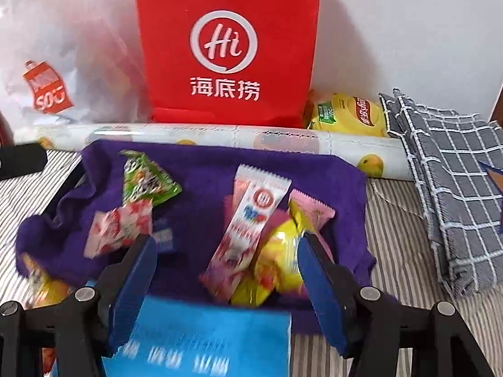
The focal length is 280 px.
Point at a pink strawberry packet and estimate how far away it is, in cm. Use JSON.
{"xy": [116, 223], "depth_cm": 25.6}
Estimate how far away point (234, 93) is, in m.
0.365
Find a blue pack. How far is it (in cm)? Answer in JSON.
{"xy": [203, 364], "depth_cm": 13.7}
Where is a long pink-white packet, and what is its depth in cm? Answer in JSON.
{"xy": [247, 221], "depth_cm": 19.8}
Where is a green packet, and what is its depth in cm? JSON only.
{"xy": [148, 181], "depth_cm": 30.1}
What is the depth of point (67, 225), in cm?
27.6
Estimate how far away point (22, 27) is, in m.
0.270
